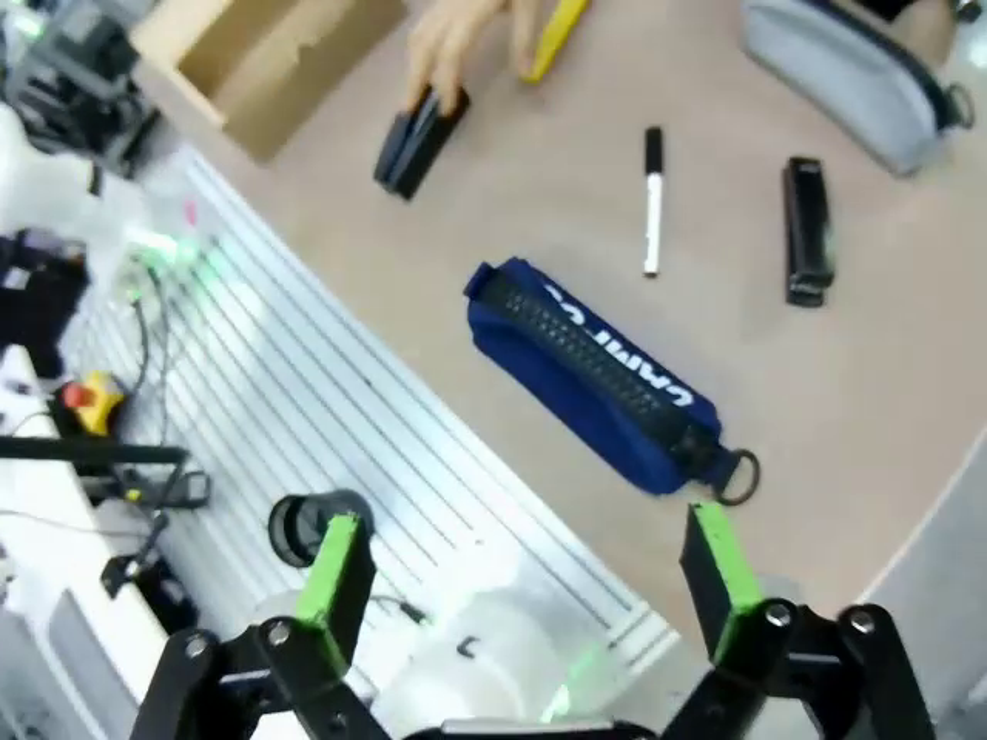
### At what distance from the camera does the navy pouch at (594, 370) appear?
It's 36.2 cm away.

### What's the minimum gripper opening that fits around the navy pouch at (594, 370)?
I'd say 8.4 cm.

